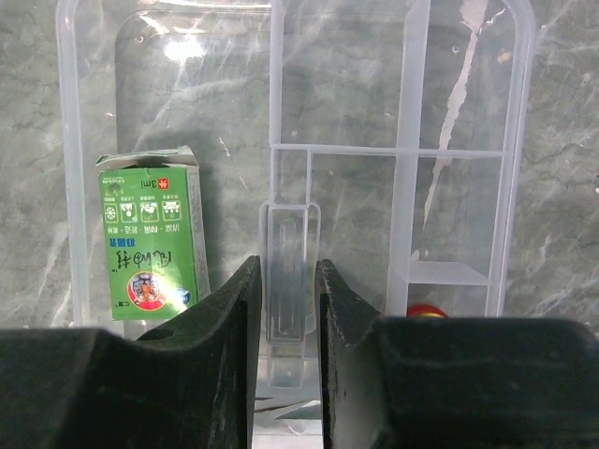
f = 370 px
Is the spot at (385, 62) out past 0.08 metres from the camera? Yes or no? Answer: Yes.
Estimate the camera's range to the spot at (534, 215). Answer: Approx. 0.153 metres.
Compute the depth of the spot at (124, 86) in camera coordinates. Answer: Approx. 0.146 metres.
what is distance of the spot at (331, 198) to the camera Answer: Approx. 0.152 metres.
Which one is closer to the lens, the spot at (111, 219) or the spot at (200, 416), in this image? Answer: The spot at (200, 416).
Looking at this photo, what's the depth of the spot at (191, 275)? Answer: Approx. 0.134 metres.
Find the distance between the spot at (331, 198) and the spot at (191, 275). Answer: Approx. 0.062 metres.
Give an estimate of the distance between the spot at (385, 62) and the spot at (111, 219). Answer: Approx. 0.119 metres.
